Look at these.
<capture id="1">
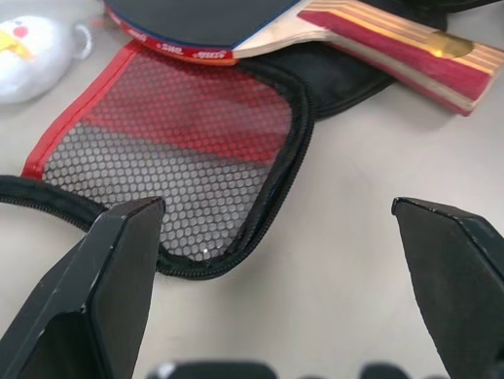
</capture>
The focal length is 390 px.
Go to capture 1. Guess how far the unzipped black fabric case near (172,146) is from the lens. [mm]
172 mm
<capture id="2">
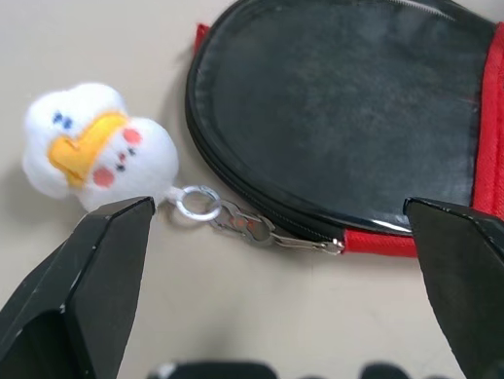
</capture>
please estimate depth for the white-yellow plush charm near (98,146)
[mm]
155 mm
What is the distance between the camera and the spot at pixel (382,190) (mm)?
179 mm
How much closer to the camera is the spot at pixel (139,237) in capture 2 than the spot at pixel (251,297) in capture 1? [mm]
53 mm
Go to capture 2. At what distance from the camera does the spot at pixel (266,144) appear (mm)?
189 mm
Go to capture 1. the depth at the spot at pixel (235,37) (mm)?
196 mm
